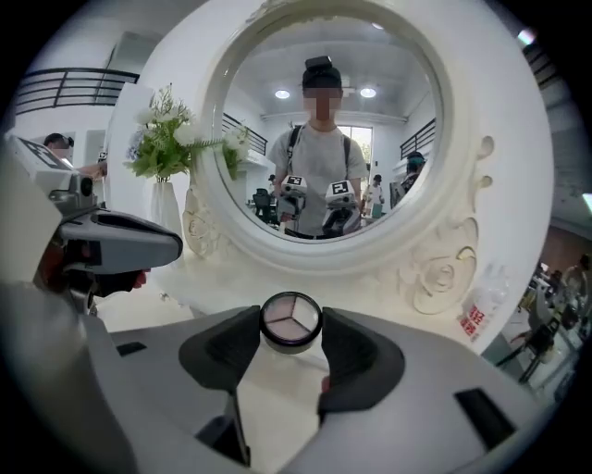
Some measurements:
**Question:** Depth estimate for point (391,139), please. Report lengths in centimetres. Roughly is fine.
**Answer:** 326

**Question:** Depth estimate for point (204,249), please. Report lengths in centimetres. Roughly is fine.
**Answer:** 33

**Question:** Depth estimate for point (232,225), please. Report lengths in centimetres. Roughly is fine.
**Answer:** 26

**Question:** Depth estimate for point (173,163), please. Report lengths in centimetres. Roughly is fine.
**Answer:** 20

